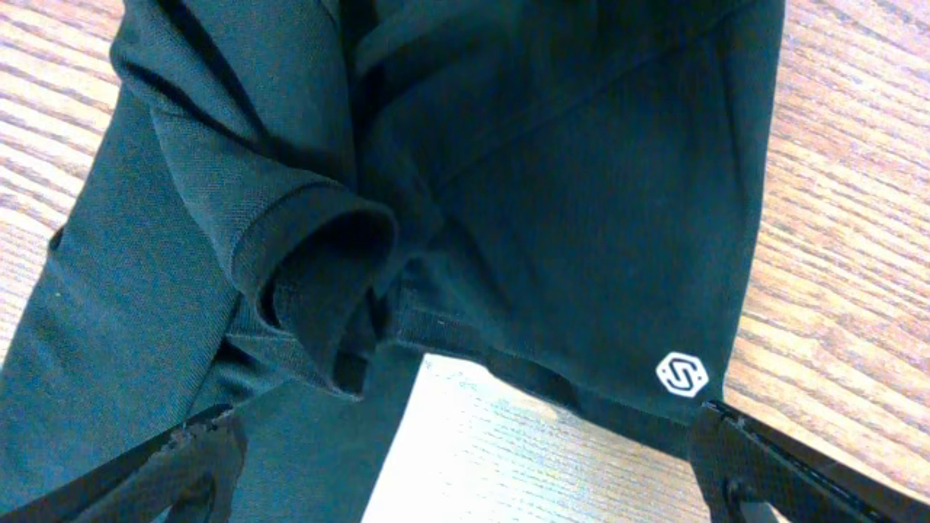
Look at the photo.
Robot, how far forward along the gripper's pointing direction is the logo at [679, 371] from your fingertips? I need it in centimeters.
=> 8.0
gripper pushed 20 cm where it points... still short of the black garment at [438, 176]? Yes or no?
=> no
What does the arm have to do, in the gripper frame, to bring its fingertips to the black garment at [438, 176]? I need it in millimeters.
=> 11 left, 23 up, 102 forward
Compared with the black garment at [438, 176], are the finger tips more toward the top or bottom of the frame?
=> bottom
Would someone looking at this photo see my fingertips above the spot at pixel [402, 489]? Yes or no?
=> yes
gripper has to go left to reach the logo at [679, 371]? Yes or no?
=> no
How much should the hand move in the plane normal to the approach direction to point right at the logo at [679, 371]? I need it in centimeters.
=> 8.5 right, 5.0 down
